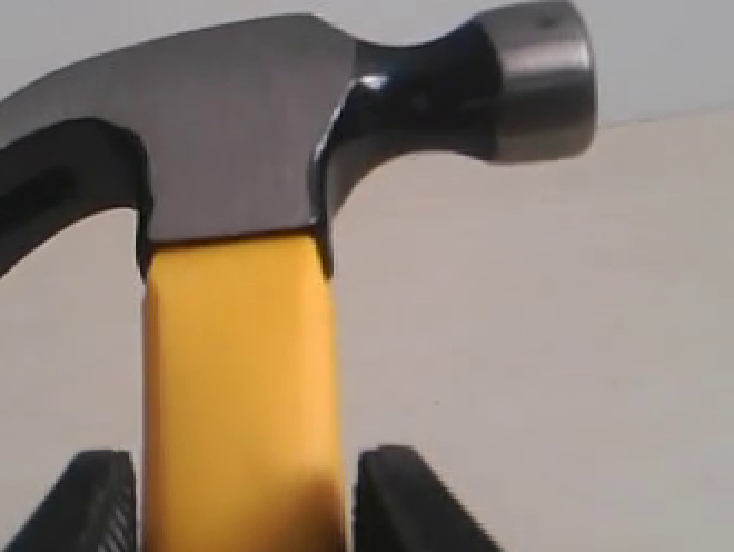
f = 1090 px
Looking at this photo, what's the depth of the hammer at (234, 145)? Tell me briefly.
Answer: Looks like 12.0 cm.
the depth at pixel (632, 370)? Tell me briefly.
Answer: Looks like 48.0 cm.
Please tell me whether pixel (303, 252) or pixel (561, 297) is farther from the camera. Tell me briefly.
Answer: The more distant is pixel (561, 297).
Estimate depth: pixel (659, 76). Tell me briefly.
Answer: About 58.0 cm.
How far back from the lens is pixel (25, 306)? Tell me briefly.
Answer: Somewhere near 57.7 cm.
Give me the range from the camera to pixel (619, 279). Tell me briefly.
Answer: 51.8 cm.
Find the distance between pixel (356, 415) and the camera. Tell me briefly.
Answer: Looks like 48.6 cm.
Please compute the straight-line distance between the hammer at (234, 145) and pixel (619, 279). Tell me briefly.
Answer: Estimated: 41.9 cm.
